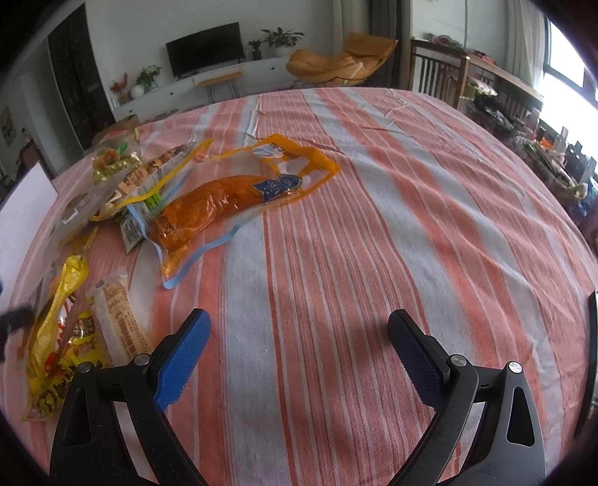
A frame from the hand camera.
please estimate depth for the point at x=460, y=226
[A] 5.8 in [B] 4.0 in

[A]

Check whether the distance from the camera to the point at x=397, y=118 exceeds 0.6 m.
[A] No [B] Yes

[A]

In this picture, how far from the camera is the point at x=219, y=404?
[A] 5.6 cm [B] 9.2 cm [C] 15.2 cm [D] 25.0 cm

[B]

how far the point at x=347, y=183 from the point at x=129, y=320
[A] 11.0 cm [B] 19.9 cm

[B]

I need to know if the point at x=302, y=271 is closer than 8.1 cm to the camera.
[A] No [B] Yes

[A]

